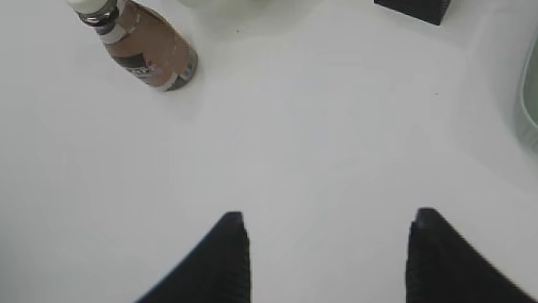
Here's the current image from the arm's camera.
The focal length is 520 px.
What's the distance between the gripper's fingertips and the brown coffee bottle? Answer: 37.7 centimetres
